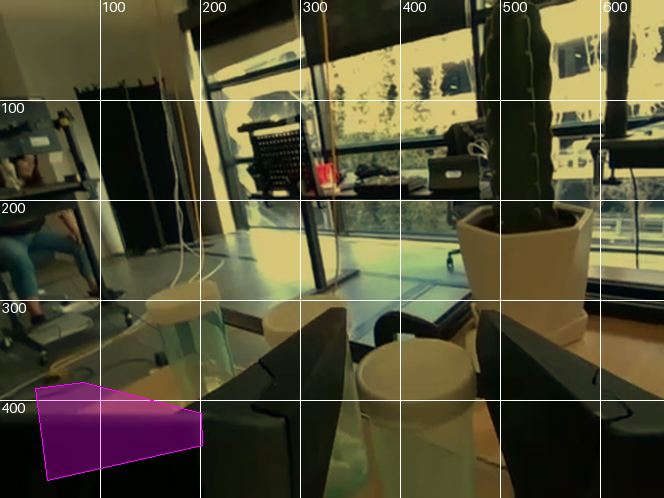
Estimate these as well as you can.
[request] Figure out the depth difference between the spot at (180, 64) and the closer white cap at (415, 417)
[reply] about 4.38 m
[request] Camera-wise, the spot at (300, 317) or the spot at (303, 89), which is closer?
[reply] the spot at (300, 317)
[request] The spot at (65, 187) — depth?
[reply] about 2.70 m
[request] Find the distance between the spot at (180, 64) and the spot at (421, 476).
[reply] about 4.96 m
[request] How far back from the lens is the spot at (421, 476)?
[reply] about 0.10 m
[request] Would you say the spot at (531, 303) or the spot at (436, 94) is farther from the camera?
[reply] the spot at (436, 94)
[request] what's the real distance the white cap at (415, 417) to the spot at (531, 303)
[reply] about 0.42 m
